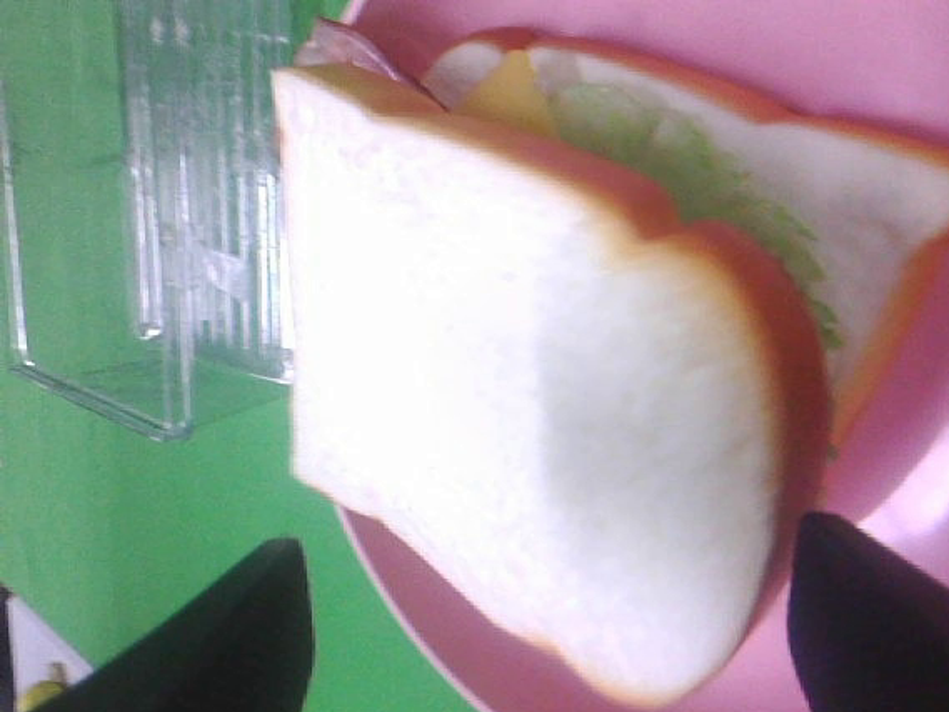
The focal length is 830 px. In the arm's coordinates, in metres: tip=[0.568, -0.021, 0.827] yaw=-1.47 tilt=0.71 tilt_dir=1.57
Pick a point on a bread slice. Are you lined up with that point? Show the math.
Bread slice: at (561, 382)
Where the gripper would land, going straight down: (649, 511)
Error right in the image ≈ -0.018 m
Error up in the image ≈ 0.020 m
Image right, in the arm's axes = (cos(yaw), sin(yaw)) = (cos(-1.47), sin(-1.47)) = (0.101, -0.995)
Image up, in the arm's axes = (-sin(yaw), cos(yaw)) = (0.995, 0.101)
Move = error right · image right + error up · image up = -0.018 · (0.101, -0.995) + 0.020 · (0.995, 0.101) = (0.018, 0.020) m
Goal = tip + move = (0.568, -0.021) + (0.018, 0.020) = (0.586, -0.001) m
Length of the move = √(0.018² + 0.020²) = 0.027 m
Lined up (within 0.02 m)? 0.027 ≥ 0.02, so no
